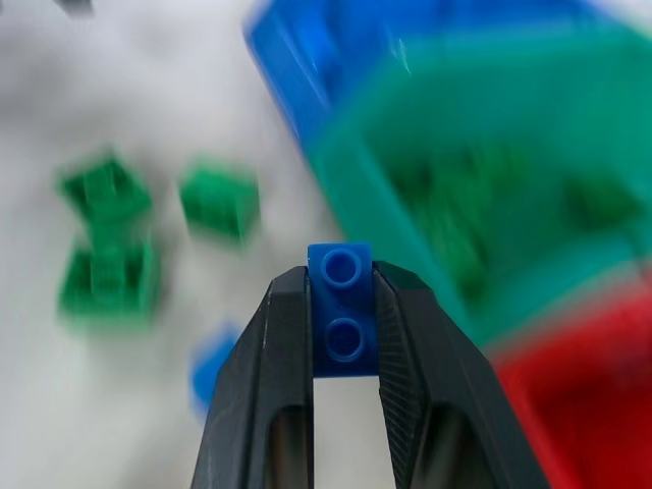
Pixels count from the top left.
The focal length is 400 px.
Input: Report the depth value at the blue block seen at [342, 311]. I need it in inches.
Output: 3.6
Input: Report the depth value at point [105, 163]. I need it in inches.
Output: 8.1
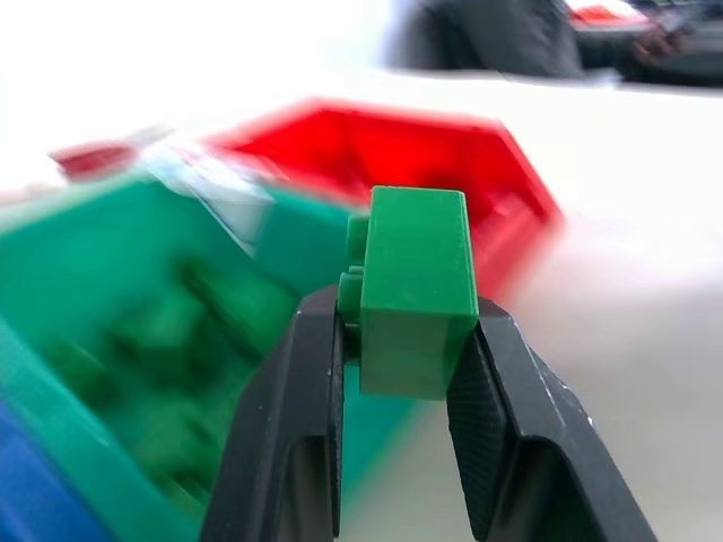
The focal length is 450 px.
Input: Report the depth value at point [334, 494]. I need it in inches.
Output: 2.5
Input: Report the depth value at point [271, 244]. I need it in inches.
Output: 8.9
